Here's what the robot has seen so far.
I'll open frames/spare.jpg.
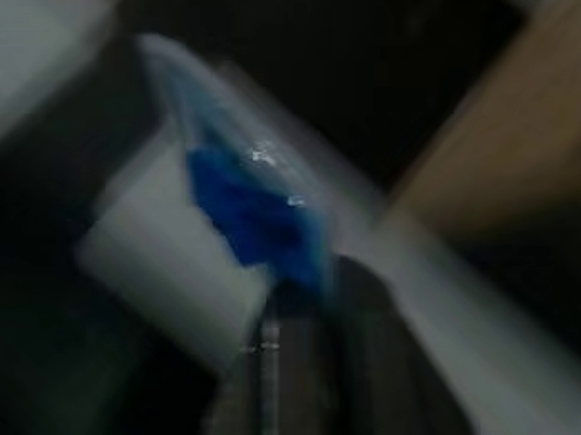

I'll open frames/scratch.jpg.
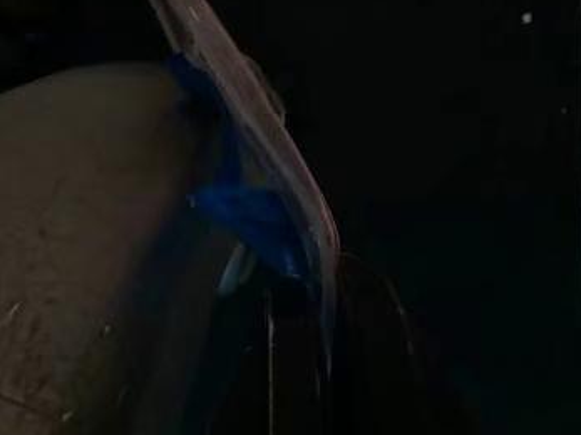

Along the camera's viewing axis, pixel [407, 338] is 80 mm out.
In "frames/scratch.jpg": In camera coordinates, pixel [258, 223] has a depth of 97 mm.
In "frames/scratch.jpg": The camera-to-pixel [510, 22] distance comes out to 601 mm.
